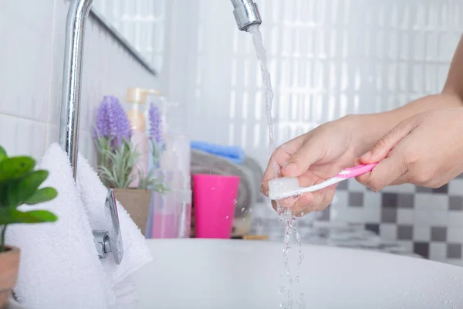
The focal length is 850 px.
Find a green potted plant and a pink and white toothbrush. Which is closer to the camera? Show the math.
Green potted plant: pixel (126, 159), depth ~ 117.9 cm
Pink and white toothbrush: pixel (295, 190), depth ~ 98.3 cm
Compare the depths: 98.3 < 117.9
Closer to the camera: pink and white toothbrush
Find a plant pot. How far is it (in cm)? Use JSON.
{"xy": [136, 205], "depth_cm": 114.2}
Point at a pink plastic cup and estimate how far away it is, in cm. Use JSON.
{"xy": [214, 205], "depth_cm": 142.7}
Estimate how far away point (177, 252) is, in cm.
107.3
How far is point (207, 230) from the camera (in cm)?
142.9
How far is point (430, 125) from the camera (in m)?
1.016
